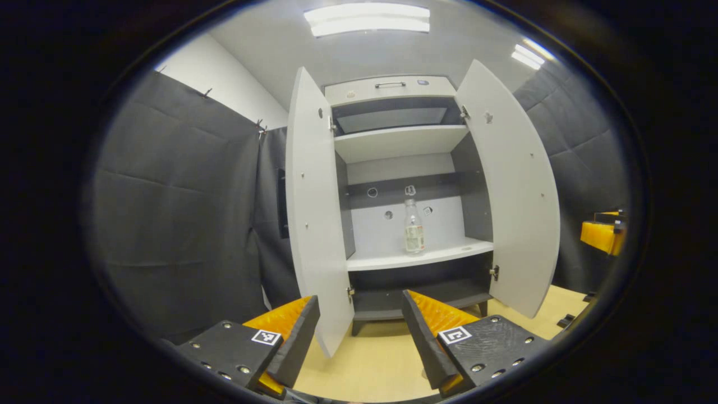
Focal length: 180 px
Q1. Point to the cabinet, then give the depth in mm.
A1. 392,90, 569 mm

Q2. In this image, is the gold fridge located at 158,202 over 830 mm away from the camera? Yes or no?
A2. I can't tell, because I don't see any gold fridge.

